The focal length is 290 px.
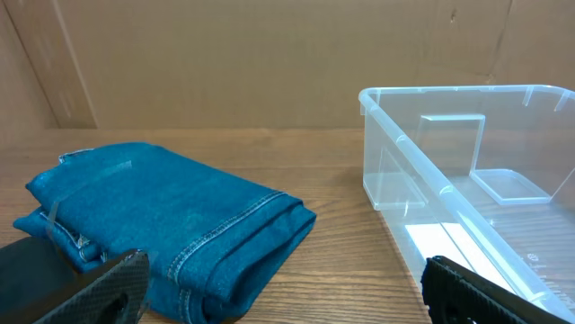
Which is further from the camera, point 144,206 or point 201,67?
point 201,67

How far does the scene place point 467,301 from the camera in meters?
0.074

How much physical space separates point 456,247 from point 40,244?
0.346 metres

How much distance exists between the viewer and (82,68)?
572 millimetres

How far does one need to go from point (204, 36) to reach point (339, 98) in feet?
0.936

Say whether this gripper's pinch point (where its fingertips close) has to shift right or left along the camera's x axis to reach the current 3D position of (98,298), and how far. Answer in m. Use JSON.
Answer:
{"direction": "left", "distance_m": 0.046}

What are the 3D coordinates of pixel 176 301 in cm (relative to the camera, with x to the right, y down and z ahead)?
(-9.1, 11.1, 23.4)

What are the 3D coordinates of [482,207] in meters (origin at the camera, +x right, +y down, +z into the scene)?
(0.255, 0.059, 0.382)

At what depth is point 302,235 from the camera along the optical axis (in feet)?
1.093

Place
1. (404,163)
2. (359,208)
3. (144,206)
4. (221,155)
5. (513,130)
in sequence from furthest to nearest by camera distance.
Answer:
(221,155), (513,130), (359,208), (144,206), (404,163)

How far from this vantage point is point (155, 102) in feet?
1.976

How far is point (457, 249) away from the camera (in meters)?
0.186

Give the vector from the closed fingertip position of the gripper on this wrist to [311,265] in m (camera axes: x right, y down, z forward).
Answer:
(0.024, 0.073, 0.211)

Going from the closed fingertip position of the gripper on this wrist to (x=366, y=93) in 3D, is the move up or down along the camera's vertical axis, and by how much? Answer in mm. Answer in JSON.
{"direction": "up", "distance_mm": 122}

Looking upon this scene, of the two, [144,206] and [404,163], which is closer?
[404,163]

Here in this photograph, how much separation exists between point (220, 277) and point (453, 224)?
16.9 centimetres

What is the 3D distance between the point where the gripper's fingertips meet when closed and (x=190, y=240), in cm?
18.6

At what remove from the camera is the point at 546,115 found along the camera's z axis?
392 millimetres

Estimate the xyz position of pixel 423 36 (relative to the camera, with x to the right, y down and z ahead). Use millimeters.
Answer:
(250, -235, 538)

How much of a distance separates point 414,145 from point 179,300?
232mm

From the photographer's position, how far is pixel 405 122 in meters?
0.407

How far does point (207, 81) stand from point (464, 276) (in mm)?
579

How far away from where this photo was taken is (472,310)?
0.239 ft

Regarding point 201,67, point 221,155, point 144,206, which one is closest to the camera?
point 144,206

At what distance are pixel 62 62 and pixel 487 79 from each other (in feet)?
2.755

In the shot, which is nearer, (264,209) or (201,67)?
(264,209)

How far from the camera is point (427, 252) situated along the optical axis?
0.246 metres
